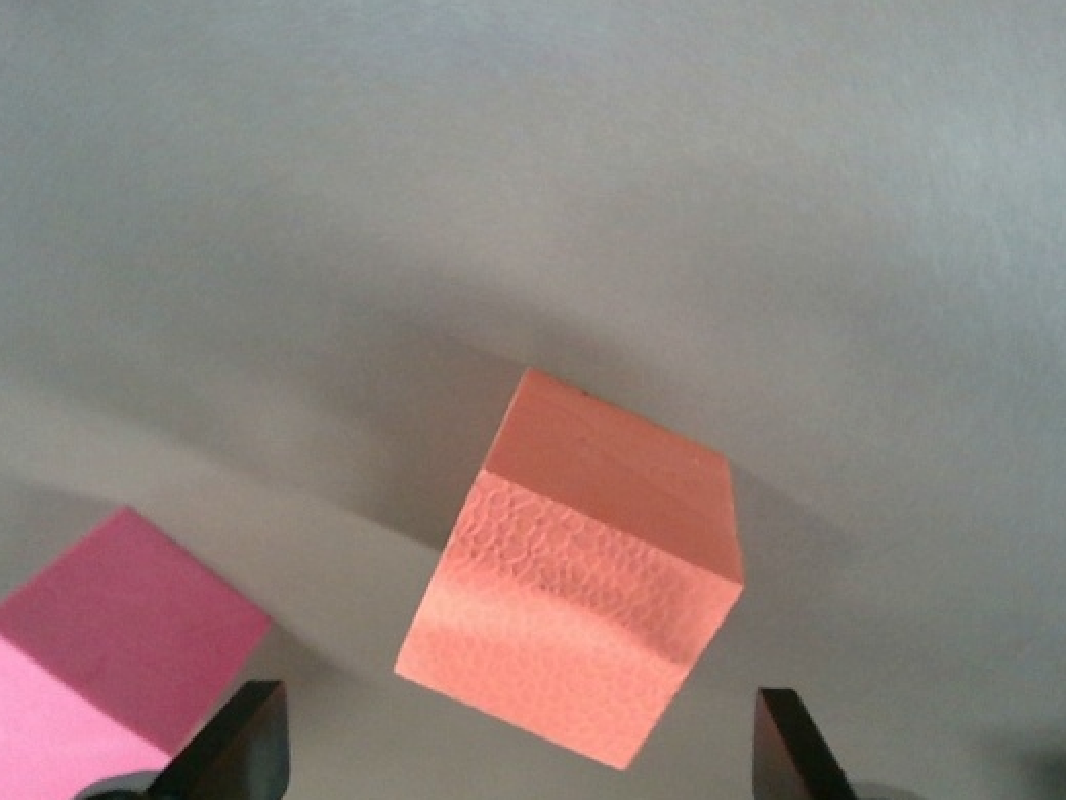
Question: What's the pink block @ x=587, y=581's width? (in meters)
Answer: around 0.058m

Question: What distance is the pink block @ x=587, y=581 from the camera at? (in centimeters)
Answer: around 16.5cm

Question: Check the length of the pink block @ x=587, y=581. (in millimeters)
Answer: around 82mm

